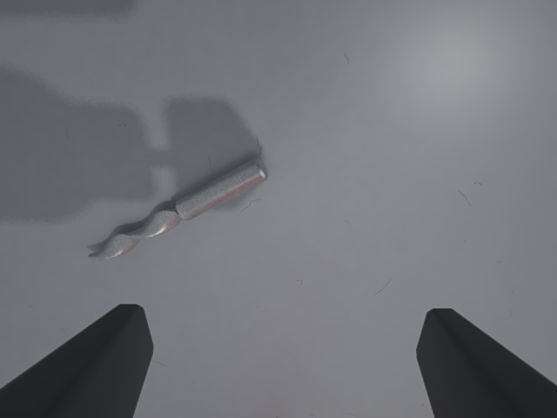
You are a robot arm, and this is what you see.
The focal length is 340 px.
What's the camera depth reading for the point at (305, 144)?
about 16.2 centimetres
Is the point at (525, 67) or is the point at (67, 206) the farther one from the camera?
the point at (67, 206)
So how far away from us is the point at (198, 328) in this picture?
about 22.4 centimetres
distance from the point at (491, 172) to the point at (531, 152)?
about 1.9 centimetres
